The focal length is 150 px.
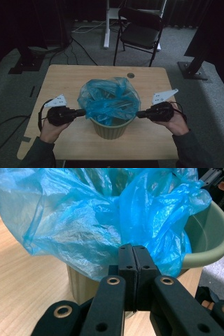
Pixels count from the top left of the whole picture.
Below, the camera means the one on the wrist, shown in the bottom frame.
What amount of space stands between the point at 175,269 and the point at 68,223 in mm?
99

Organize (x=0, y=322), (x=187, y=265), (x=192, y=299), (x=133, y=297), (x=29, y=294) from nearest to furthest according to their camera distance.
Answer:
1. (x=192, y=299)
2. (x=133, y=297)
3. (x=187, y=265)
4. (x=0, y=322)
5. (x=29, y=294)

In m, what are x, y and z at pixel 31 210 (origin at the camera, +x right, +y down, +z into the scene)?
(-0.074, -0.039, 0.142)

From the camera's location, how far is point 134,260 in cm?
9.0

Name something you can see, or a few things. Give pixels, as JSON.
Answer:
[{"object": "blue bag", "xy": [84, 220]}, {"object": "bin wall", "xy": [84, 283]}]

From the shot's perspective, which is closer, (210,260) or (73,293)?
(210,260)

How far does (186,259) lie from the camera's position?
135 mm

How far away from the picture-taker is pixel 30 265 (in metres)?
0.304

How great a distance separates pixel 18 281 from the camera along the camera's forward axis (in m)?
0.276

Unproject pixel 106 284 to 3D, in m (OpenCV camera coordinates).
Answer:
(-0.002, 0.015, 0.071)

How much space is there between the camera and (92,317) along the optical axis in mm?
53

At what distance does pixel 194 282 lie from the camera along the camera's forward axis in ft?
1.206

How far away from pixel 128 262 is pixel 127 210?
74 mm

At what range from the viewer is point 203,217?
8.42 inches

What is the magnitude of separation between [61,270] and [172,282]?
272 mm

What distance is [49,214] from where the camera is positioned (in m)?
0.142

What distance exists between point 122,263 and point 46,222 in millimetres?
92
